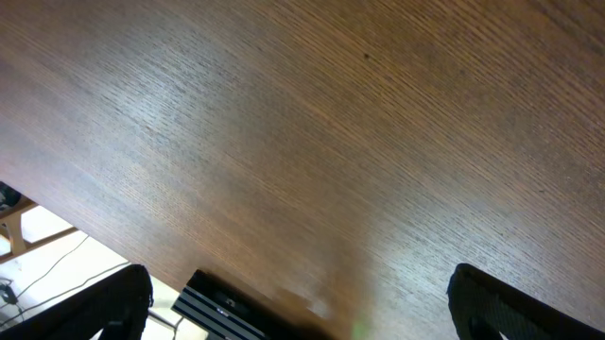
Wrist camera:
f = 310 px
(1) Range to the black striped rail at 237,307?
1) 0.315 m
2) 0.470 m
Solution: 1
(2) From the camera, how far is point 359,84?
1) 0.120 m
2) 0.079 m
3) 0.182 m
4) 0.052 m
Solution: 3
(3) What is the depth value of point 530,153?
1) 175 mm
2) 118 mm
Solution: 1
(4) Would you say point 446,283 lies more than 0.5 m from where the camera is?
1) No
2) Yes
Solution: 1
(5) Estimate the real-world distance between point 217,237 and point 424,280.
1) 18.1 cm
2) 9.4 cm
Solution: 1
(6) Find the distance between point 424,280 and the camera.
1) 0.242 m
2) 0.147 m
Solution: 1
